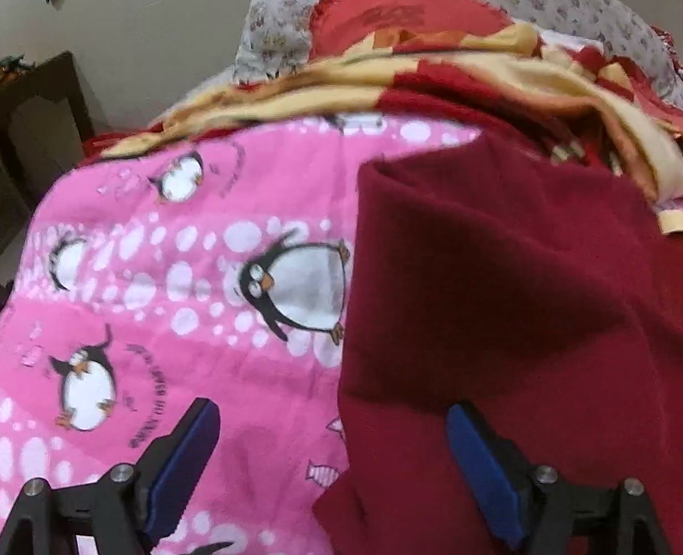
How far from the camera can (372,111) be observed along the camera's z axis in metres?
0.20

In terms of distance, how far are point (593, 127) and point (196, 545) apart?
32.4 cm

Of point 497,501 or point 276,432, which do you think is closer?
point 497,501

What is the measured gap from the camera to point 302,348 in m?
0.14

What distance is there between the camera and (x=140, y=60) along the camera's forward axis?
93.3cm

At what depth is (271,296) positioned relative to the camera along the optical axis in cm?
15.0

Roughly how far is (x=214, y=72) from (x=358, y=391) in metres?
1.24

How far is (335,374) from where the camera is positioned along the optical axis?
135 millimetres

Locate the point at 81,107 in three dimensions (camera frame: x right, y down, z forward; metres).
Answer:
(-1.153, -0.816, 1.055)

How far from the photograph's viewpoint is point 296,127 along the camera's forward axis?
19.8 centimetres

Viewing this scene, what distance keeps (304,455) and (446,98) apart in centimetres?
22.6

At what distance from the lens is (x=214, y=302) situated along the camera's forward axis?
0.15m

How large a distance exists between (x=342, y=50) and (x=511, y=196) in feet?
1.68

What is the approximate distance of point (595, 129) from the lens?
17.3cm

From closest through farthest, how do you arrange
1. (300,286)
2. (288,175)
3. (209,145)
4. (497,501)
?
1. (497,501)
2. (300,286)
3. (288,175)
4. (209,145)

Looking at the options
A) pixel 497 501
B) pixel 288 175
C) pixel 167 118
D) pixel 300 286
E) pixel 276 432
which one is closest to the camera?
pixel 497 501

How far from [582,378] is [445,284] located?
62mm

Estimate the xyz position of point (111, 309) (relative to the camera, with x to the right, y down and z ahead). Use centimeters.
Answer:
(-12.2, 1.4, 15.1)

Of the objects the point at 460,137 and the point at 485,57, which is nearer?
the point at 460,137

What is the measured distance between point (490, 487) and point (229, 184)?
181mm

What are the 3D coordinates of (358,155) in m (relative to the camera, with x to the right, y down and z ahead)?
(0.010, -0.068, 0.179)

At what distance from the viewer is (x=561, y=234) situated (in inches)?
5.10

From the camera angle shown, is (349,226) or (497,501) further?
(349,226)
